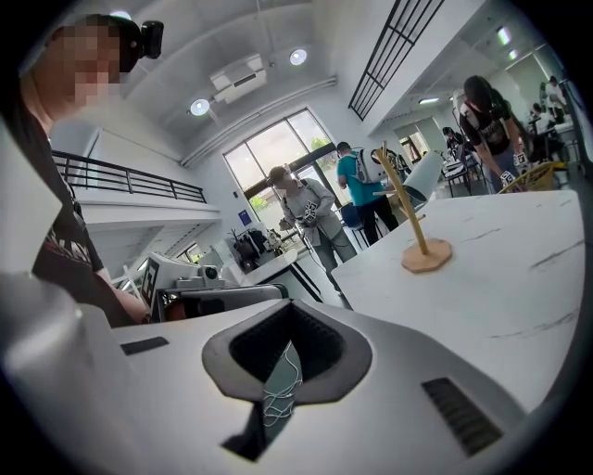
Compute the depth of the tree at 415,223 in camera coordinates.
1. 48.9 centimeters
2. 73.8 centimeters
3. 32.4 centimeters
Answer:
3. 32.4 centimeters
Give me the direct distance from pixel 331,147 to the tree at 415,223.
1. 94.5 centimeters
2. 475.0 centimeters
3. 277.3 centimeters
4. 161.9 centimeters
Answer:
2. 475.0 centimeters
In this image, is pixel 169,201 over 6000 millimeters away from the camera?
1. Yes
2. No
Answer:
2. No
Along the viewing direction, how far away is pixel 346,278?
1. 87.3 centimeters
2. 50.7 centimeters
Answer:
2. 50.7 centimeters
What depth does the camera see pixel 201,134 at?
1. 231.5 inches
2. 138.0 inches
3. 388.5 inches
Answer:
2. 138.0 inches
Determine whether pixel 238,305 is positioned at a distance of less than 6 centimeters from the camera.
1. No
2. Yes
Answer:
1. No
